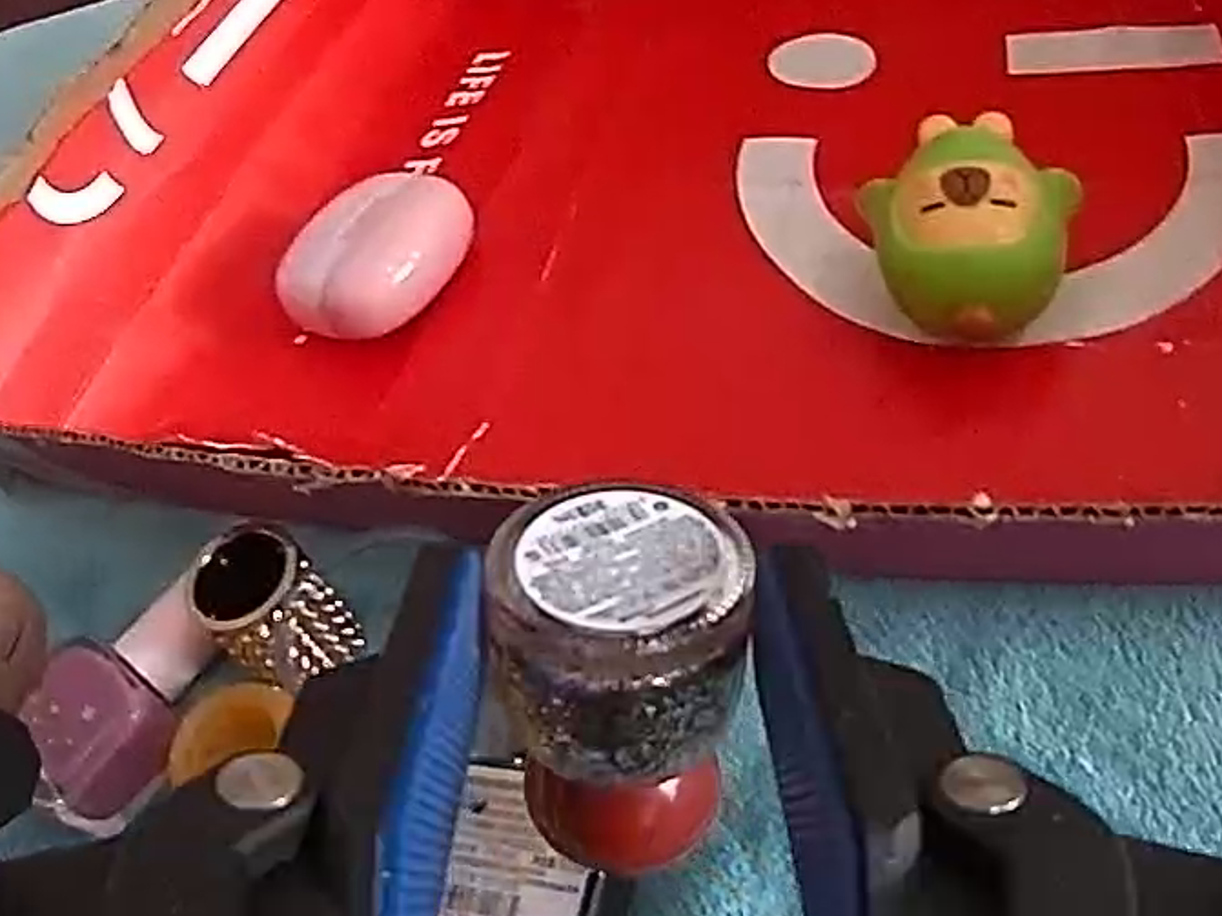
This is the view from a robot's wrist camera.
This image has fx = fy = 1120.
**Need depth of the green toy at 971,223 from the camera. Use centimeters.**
21.1 centimeters

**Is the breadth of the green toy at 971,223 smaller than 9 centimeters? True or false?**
True

